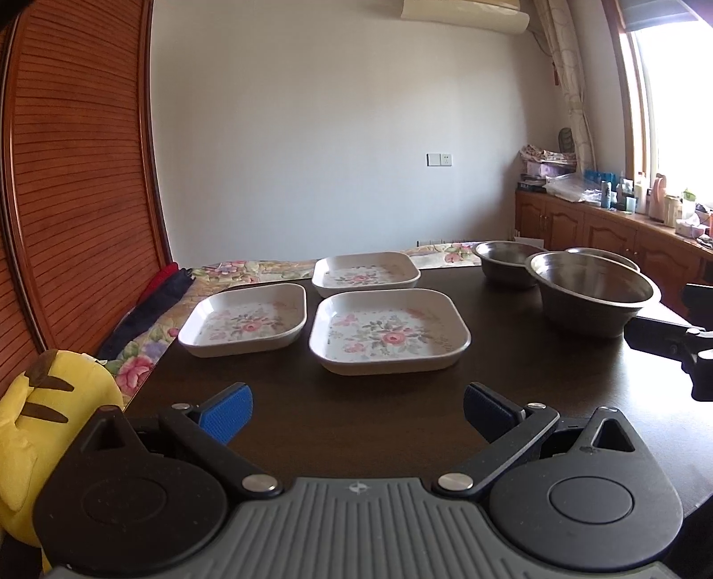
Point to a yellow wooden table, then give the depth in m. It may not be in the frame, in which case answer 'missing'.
missing

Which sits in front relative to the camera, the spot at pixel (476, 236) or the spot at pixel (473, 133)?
the spot at pixel (473, 133)

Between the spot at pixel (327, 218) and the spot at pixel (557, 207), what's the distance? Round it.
1.5 m

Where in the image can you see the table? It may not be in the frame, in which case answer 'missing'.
(356, 427)

